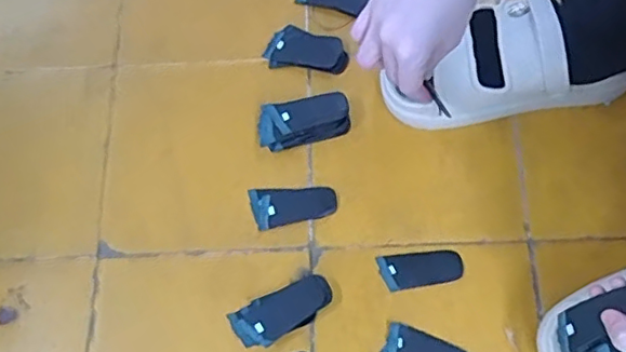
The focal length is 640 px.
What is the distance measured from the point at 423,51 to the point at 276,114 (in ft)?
0.608

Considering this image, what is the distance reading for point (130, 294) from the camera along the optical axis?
1.935 feet

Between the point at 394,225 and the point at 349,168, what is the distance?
70 mm

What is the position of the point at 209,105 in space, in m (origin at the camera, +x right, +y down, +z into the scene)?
(-0.104, -0.071, 0.645)

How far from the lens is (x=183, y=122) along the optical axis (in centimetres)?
64.0

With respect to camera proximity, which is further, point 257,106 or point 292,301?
point 257,106

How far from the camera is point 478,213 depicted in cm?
58.8

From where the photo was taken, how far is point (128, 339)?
1.894 feet

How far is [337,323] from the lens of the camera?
56.2 centimetres

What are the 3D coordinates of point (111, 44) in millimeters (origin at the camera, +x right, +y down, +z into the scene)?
(-210, -137, 676)

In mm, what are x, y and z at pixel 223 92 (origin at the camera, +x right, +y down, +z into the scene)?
(-91, -85, 649)

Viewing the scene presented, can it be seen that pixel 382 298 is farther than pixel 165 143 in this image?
No

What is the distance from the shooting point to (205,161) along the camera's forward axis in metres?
0.625

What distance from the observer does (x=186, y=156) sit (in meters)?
0.627

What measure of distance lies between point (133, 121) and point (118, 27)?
0.373ft

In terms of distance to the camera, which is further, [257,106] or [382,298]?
[257,106]

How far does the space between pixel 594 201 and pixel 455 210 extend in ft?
0.420

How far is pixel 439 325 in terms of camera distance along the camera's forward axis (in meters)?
0.555

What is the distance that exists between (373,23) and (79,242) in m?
0.339

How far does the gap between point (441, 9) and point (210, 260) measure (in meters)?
0.305

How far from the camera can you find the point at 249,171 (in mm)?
618
